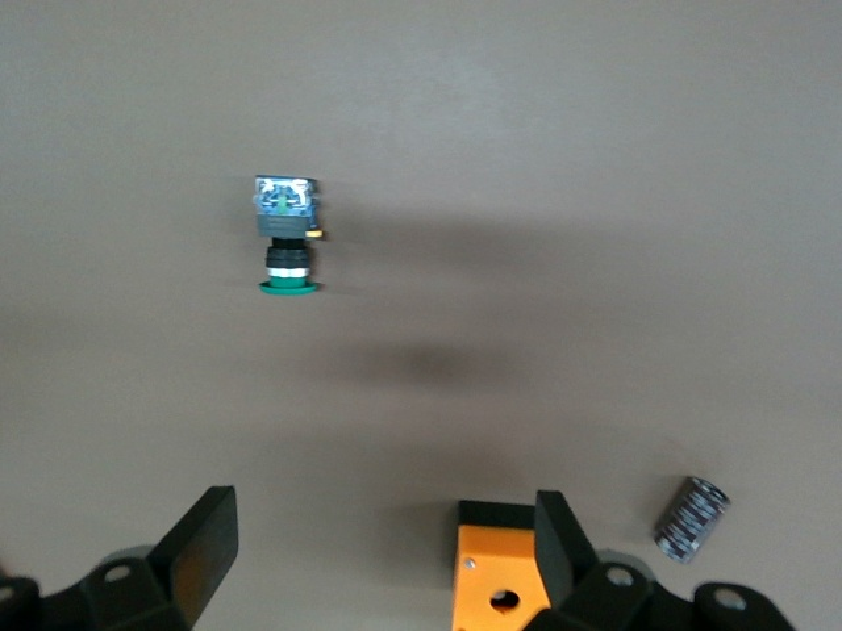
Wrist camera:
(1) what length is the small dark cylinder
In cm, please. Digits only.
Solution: 6.7
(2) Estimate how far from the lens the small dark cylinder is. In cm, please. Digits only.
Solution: 39.2
